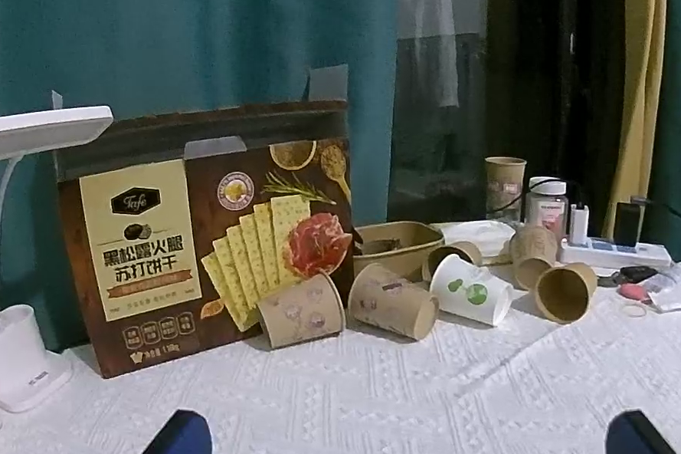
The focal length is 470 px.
[request] Which is bigger in real life, the brown paper cup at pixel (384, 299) or the food box at pixel (192, 216)?
[reply] The food box
[request] Is the food box at pixel (192, 216) on the right-hand or left-hand side of the white lamp in this picture?
[reply] Right
[request] Measured from the food box at pixel (192, 216), is the white lamp up or down in the camera frame?
[reply] Down
[request] Compared with the brown paper cup, is the white lamp further right or left in the photo?
[reply] Left
[request] The direction from the brown paper cup to the food box at pixel (192, 216) in the image: down or up?
[reply] Up
